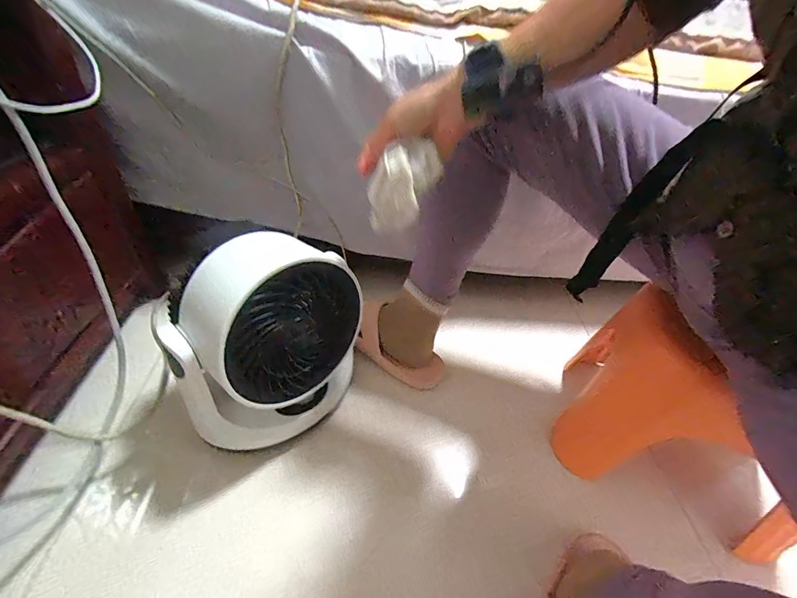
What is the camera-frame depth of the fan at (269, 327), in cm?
49.9
